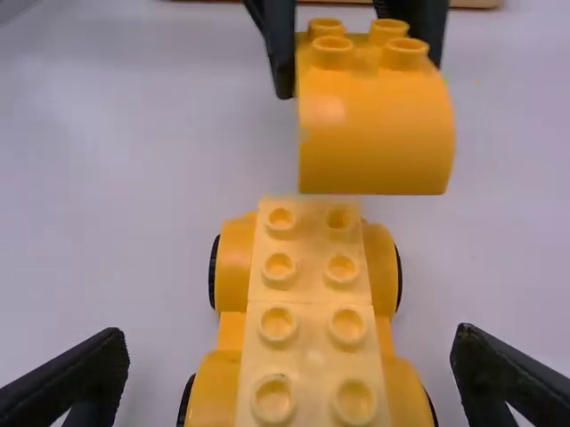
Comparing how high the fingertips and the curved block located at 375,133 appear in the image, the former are lower.
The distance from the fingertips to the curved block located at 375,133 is 60 mm.
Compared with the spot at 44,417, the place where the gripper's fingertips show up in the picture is higher.
